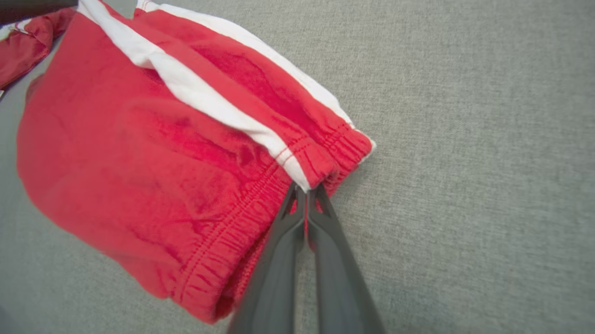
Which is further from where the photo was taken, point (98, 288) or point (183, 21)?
point (183, 21)

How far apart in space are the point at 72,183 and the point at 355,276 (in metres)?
0.21

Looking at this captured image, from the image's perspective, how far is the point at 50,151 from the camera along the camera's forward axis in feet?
0.62

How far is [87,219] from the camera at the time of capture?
14.5 cm

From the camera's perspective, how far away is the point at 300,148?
0.340ft

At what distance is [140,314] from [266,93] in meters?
0.16

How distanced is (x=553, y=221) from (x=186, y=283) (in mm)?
167

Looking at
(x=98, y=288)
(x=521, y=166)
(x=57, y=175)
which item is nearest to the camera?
(x=521, y=166)

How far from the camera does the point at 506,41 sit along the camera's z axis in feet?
0.43

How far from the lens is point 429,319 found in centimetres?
9.8

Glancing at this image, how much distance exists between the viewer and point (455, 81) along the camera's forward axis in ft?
0.42

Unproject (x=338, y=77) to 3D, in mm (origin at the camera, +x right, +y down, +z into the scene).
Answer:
(27, -59, 151)

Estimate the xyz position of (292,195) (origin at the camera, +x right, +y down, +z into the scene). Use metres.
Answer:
(-0.002, 0.012, 0.092)

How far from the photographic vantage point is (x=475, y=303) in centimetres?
9.5

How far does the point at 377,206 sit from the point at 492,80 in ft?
0.32

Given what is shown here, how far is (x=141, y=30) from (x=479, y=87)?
241 mm

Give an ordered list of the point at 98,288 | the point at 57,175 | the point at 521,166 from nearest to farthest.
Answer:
1. the point at 521,166
2. the point at 98,288
3. the point at 57,175

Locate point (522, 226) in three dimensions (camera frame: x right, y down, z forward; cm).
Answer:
(10.1, 2.7, 9.9)

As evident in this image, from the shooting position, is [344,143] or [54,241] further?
[54,241]

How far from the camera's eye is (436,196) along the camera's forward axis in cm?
11.2

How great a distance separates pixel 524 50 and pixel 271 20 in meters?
0.18

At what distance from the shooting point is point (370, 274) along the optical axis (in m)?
0.11
